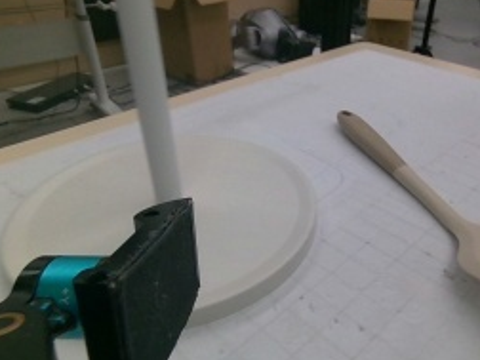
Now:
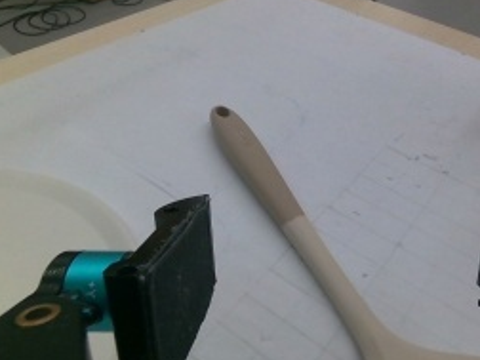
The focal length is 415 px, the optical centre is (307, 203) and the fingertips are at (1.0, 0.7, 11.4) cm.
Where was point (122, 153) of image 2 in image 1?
[280, 136]
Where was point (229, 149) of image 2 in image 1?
[351, 134]
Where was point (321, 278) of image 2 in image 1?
[422, 198]
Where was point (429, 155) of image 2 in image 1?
out of view
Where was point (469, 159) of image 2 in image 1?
out of view
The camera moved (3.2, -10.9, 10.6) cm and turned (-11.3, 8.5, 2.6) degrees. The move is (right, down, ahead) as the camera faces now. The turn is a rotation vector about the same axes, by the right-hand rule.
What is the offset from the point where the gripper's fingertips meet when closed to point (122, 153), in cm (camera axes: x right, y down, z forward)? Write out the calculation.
Same point in image 1: (280, 136)
Lens distortion: small
With the camera's turn undone = (280, 136) rotated by (11.3, -8.5, -2.6) degrees = (208, 48)
Shift in y = 48 - 153 = -105 px
Pixels from centre = 48 - 203 = -155 px
Depth = (focal length · move down - pixels from centre · move ahead) / shift = (415 · (-10.9) - (-155) · 10.6) / (-105) = (-4523.5 - (-1643)) / (-105) = -2880.5 / (-105) = 27.4 cm
Right of the camera = (x - centre x) · depth / focal length = (122 - 307) · 27.4 / 415 = -12.2 cm
Down from the camera = (y - centre y) · depth / focal length = (153 - 203) · 27.4 / 415 = -3.3 cm
Offset = (right, down, depth) - fingertips = (-12.2, -3.3, 27.4) - (1.0, 0.7, 11.4) = (-13.2, -4.0, 16.0) cm
Would closing now pinch that exact spot? no
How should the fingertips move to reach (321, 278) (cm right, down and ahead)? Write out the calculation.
Same point in image 1: (422, 198)
Lens distortion: small
With the camera's turn undone = (422, 198) rotated by (11.3, -8.5, -2.6) degrees = (357, 112)
Shift in y = 112 - 278 = -166 px
Pixels from centre = 112 - 203 = -91 px
Depth = (focal length · move down - pixels from centre · move ahead) / shift = (415 · (-10.9) - (-91) · 10.6) / (-166) = (-4523.5 - (-964.6)) / (-166) = -3558.9 / (-166) = 21.4 cm
Right of the camera = (x - centre x) · depth / focal length = (321 - 307) · 21.4 / 415 = 0.7 cm
Down from the camera = (y - centre y) · depth / focal length = (278 - 203) · 21.4 / 415 = 3.9 cm
Offset = (right, down, depth) - fingertips = (0.7, 3.9, 21.4) - (1.0, 0.7, 11.4) = (-0.3, 3.2, 10.0) cm
Would closing now pinch that exact spot? no
